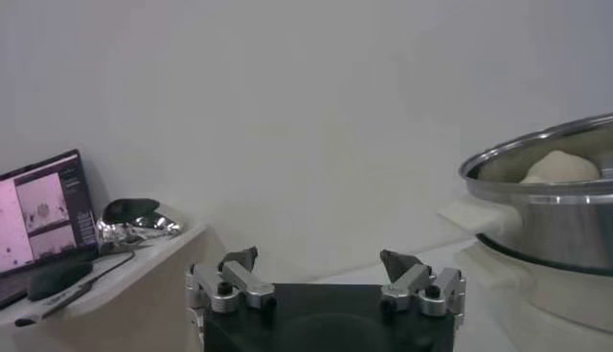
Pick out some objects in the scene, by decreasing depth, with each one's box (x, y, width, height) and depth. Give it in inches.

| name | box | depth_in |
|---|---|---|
| laptop | [0, 150, 97, 159] | 30.0 |
| black computer mouse | [28, 261, 65, 40] | 20.0 |
| metal steamer pot | [441, 114, 172, 218] | 9.8 |

